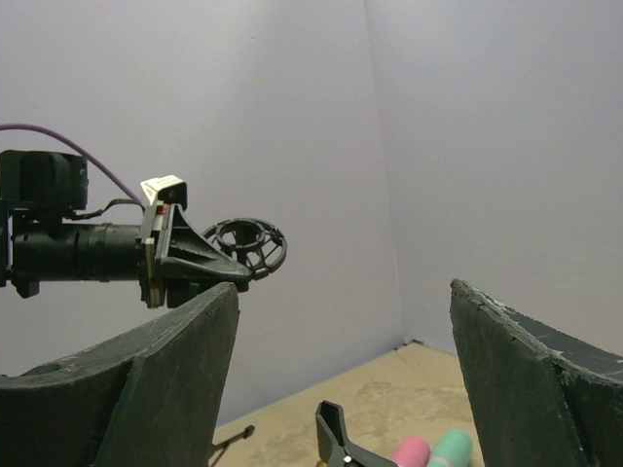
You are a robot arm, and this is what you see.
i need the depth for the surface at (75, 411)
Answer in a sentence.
Along the camera's viewing axis, the surface at (75, 411) is 0.065 meters out.
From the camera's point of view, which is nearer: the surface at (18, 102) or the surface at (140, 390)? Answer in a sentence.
For the surface at (18, 102) versus the surface at (140, 390), closer to the camera is the surface at (140, 390).
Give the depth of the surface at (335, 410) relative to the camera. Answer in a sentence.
From the viewpoint of this photo, the surface at (335, 410) is 0.277 meters away.
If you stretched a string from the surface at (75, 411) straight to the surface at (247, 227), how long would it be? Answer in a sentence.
Taking depth into account, the surface at (75, 411) and the surface at (247, 227) are 0.405 meters apart.
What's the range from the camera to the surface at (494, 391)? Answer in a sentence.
Seen from the camera, the surface at (494, 391) lies at a depth of 0.100 meters.
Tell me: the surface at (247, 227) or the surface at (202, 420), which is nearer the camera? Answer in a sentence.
Of the two, the surface at (247, 227) and the surface at (202, 420), the one nearest the camera is the surface at (202, 420).
